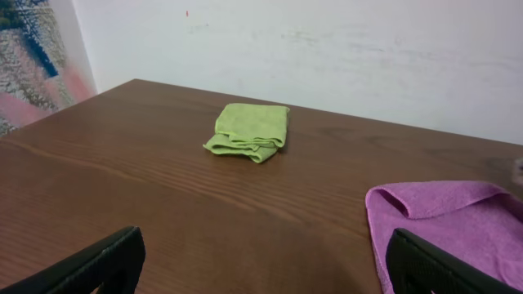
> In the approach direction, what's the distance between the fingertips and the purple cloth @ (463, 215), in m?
Approximately 0.205 m.
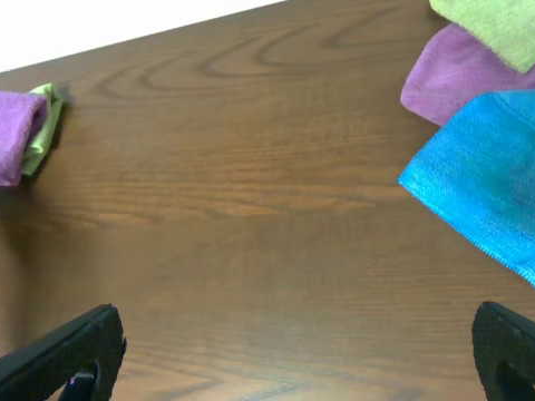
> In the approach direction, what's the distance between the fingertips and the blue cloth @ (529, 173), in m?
Approximately 0.249 m.
